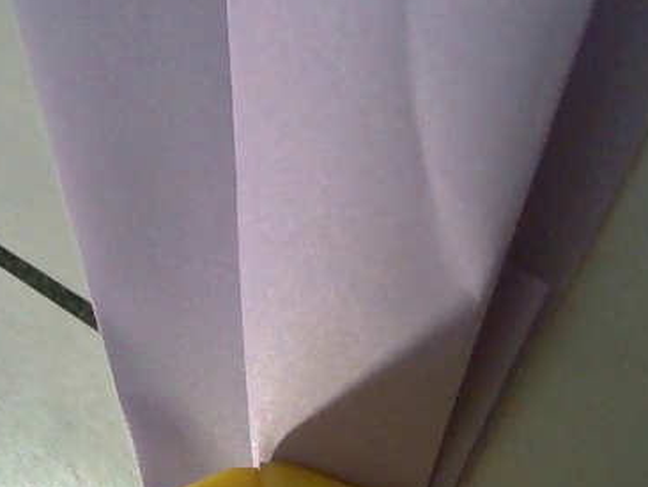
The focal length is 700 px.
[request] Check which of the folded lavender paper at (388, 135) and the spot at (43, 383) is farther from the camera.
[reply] Of the folded lavender paper at (388, 135) and the spot at (43, 383), the one sitting further away is the spot at (43, 383).
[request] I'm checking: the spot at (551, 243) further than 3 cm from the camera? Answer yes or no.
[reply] yes
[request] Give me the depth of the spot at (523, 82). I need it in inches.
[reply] The range from the camera to the spot at (523, 82) is 2.6 in.
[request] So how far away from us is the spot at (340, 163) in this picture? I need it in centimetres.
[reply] The camera sees the spot at (340, 163) at a depth of 7.7 cm.
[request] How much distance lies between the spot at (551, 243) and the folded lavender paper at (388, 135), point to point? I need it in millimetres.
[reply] The spot at (551, 243) and the folded lavender paper at (388, 135) are 19 mm apart.
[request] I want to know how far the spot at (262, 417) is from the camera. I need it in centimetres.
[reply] Looking through the camera, the spot at (262, 417) is about 9.0 cm away.
